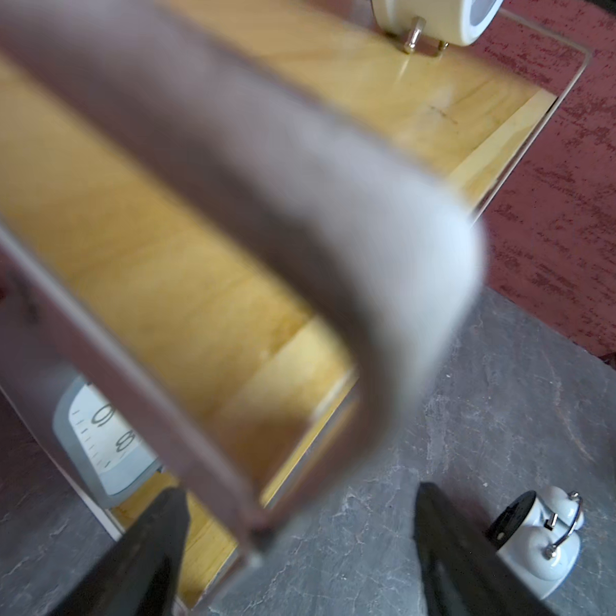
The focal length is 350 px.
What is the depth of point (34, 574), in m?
0.263
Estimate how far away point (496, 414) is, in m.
0.489
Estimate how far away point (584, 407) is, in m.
0.544
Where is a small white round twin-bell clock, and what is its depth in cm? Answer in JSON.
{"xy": [454, 22], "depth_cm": 15.6}
